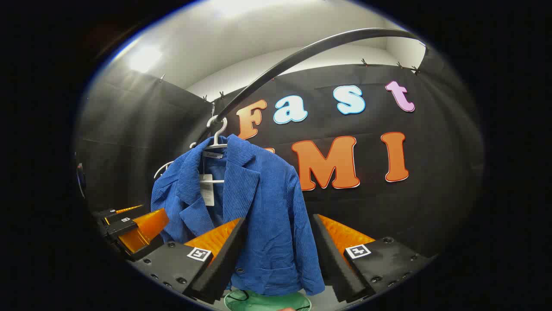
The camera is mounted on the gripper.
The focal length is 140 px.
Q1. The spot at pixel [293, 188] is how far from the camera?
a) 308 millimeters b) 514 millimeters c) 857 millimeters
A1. a

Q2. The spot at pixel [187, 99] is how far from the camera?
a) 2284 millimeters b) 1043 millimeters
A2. b

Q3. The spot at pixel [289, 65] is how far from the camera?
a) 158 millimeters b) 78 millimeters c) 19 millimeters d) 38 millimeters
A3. a

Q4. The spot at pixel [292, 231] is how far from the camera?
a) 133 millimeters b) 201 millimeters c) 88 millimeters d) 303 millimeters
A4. d

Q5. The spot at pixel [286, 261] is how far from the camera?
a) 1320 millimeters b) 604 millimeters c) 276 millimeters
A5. c

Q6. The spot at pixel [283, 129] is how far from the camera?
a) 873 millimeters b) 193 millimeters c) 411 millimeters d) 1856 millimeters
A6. a

